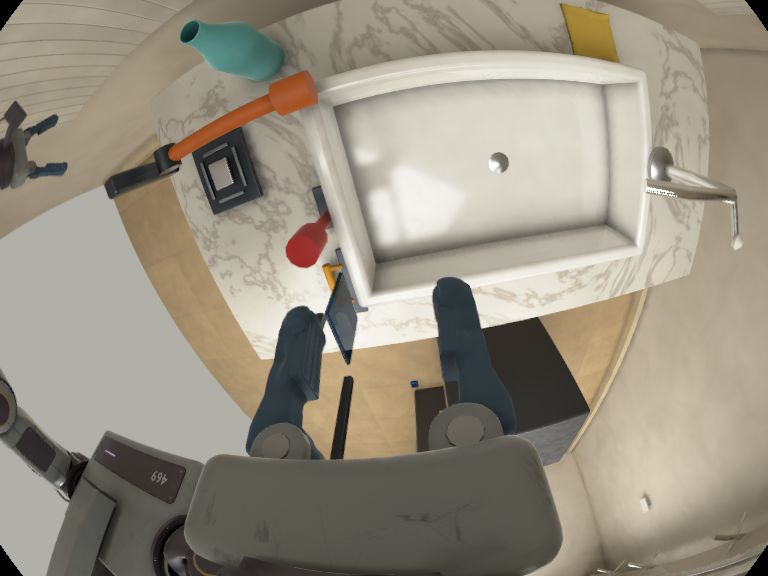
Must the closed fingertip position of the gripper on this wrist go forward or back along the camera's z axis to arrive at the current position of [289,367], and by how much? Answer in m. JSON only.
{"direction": "back", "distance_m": 0.030}

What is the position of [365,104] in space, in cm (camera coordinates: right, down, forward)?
(-3.4, -33.4, 43.0)

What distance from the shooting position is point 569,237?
0.505 meters

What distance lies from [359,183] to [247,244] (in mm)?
304

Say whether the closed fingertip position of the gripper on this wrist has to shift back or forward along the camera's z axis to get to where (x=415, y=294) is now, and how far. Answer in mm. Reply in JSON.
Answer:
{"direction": "forward", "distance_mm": 372}

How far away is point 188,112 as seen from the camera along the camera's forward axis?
425 mm

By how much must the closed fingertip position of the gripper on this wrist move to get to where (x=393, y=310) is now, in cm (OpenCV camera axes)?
(2.7, 4.4, 55.8)

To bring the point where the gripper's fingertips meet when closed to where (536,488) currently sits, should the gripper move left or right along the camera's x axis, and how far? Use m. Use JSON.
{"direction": "right", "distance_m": 0.028}

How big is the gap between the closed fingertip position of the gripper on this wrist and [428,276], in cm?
39.1

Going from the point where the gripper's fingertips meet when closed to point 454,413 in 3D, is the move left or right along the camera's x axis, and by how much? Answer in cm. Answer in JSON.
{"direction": "right", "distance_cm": 2.1}

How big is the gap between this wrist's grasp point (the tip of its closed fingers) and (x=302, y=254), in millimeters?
232

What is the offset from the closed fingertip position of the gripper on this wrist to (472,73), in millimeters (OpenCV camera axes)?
(141, -346, 206)

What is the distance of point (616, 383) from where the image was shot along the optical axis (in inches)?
79.66

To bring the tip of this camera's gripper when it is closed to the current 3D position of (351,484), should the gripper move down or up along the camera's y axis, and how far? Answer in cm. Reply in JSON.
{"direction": "down", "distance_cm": 2.2}

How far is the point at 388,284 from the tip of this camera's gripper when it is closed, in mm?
389

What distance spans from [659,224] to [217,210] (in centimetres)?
116.8

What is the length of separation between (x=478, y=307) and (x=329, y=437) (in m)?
2.715

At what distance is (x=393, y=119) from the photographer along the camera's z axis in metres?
0.444

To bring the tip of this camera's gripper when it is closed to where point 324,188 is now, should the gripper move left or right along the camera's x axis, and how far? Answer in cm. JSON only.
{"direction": "left", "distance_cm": 8.8}

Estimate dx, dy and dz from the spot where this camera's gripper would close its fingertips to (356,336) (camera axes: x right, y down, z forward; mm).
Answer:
(-69, 117, 607)
